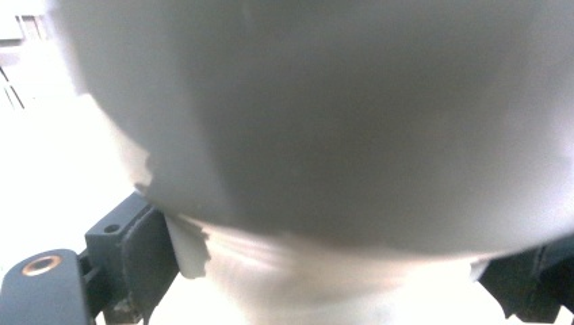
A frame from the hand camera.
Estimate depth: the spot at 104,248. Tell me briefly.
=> Looks like 0.064 m.
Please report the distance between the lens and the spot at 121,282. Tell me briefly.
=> 0.065 m.
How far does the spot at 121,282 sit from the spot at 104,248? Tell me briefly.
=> Around 0.009 m.
